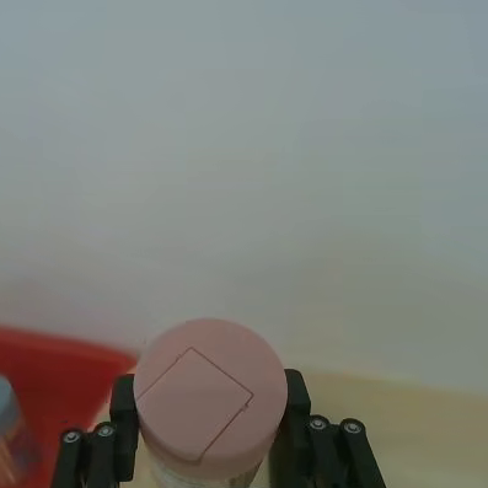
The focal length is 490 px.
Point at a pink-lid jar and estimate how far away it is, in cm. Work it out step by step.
Location: (208, 380)
Opposite edges: (136, 408), (286, 400)
Size in pixels = √((286 - 136)² + (408 - 400)²) = 150 px
Real size ≈ 4.6 cm
Depth = focal length · real size / size in pixels = 490 · 4.6 / 150 = 15.0 cm
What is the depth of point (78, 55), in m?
0.286
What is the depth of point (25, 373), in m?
0.435
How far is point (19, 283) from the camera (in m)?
0.410
